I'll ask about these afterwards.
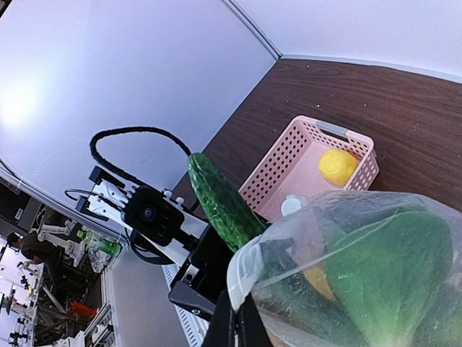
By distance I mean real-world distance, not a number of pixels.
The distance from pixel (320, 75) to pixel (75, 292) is 4277 millimeters.
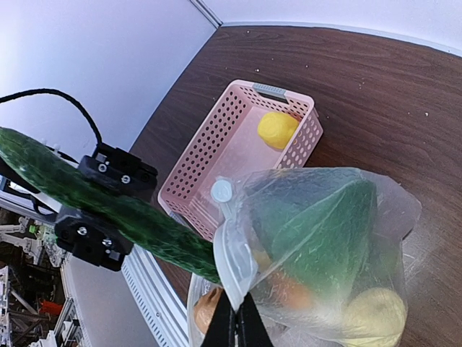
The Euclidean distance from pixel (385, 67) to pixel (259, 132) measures 281 millimeters.
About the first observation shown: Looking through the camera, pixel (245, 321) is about 69 millimeters away.
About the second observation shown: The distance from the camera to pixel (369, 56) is 407 millimeters.
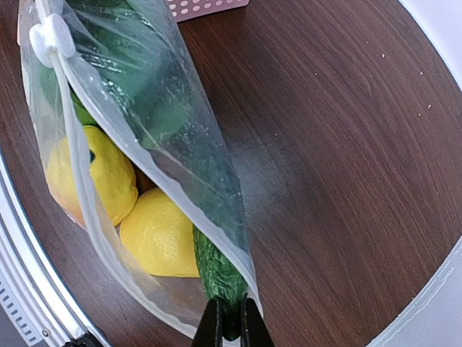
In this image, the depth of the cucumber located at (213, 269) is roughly 91 millimeters.
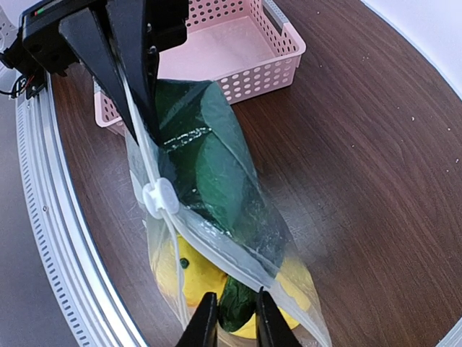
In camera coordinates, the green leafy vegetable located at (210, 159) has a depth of 115 millimeters.
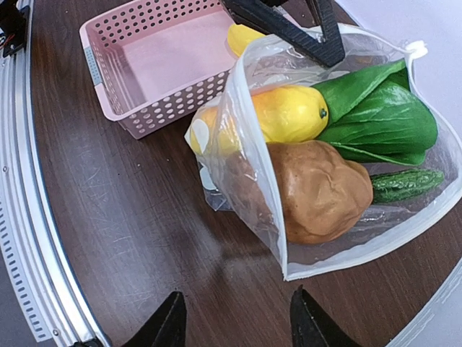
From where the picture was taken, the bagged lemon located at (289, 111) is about 144 millimeters away.
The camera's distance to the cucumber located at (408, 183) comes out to 135 millimeters.
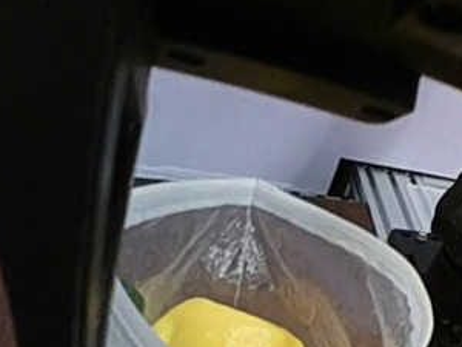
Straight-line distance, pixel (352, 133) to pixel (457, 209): 245 millimeters.
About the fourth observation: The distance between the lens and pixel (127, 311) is 291 millimeters.
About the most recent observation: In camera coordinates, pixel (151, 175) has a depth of 584 millimeters.
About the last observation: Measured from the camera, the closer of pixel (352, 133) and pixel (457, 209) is pixel (457, 209).
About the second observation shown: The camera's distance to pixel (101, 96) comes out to 742 millimeters.
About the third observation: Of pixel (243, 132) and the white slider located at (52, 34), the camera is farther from pixel (243, 132).
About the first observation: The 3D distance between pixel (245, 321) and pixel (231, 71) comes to 945 millimeters.
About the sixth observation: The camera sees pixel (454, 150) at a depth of 612 millimeters.
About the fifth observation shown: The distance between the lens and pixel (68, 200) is 295 millimeters.
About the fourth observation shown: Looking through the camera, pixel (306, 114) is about 347 millimeters away.
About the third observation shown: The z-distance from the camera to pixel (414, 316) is 300 millimeters.
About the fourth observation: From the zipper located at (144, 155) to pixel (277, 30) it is 325 millimeters.
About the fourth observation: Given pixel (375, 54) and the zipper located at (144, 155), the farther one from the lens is pixel (375, 54).
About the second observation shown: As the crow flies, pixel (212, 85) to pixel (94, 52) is 427 millimeters.
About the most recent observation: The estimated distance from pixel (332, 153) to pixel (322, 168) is 25 millimeters.
